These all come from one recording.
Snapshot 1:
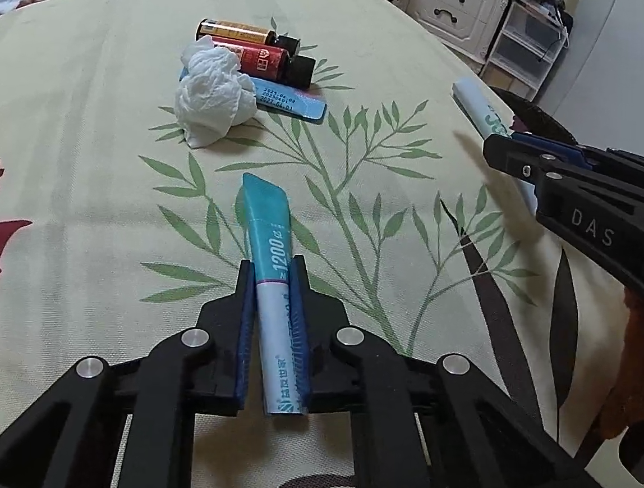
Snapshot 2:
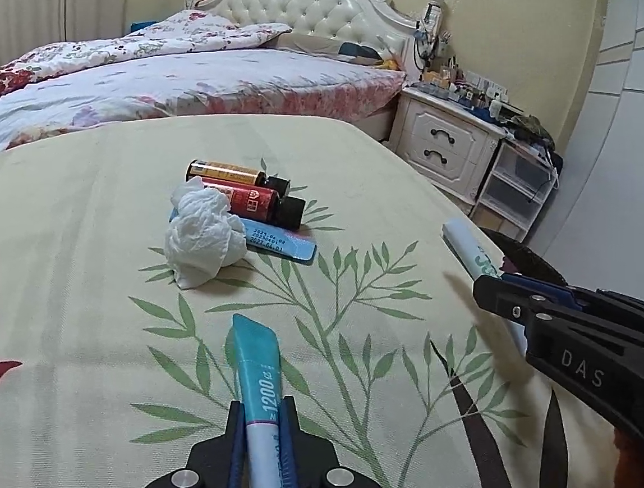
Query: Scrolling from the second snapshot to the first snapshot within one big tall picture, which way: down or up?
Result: down
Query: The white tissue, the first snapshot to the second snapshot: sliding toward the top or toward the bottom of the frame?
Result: toward the bottom
